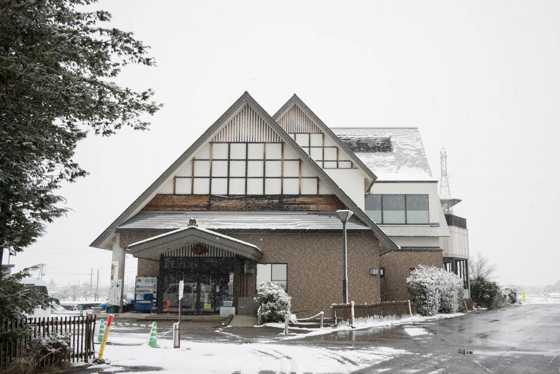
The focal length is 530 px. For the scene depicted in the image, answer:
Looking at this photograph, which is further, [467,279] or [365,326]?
[467,279]

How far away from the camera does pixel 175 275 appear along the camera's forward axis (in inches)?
977

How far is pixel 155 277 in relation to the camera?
26.0 m

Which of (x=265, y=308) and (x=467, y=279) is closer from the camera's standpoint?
(x=265, y=308)

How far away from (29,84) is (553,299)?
84.6 meters

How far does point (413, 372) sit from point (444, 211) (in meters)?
34.9

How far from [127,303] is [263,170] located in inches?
378

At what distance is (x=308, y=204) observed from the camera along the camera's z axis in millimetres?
26180

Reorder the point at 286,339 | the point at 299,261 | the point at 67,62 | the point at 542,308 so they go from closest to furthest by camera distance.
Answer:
the point at 67,62, the point at 286,339, the point at 299,261, the point at 542,308

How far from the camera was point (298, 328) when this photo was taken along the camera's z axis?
20.5m

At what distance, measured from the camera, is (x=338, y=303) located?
2507cm

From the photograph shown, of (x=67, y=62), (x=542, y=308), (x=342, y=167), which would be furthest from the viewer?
(x=542, y=308)

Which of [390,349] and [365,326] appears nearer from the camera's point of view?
[390,349]

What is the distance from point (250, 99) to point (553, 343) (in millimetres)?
17579

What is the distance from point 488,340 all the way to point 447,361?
202 inches

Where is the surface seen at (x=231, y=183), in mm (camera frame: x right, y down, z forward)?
(-2427, -161, 26598)

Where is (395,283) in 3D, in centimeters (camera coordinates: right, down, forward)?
(748, 622, 3388)

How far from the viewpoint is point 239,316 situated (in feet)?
76.4

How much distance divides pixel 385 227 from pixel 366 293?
10051 mm

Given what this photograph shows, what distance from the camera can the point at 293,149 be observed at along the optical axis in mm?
26427

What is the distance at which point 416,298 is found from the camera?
28.6 m

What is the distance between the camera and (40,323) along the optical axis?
1104cm

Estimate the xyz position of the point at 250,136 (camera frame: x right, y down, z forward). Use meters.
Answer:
(-1.47, -2.56, 26.94)
